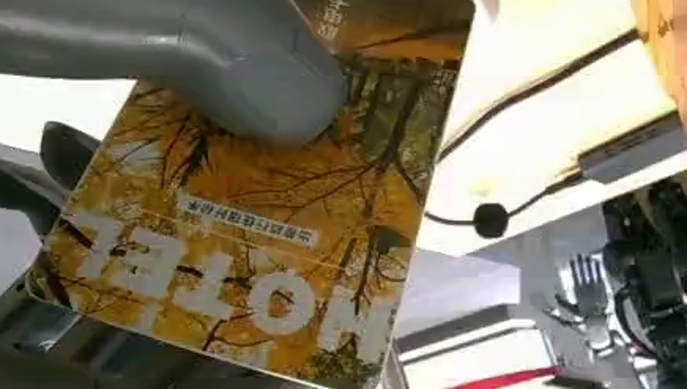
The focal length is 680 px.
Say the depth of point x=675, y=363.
Its depth is about 1.944 meters.
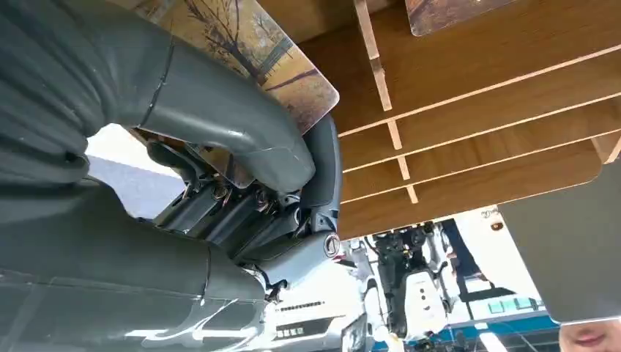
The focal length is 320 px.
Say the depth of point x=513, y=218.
Its depth is about 0.289 meters.
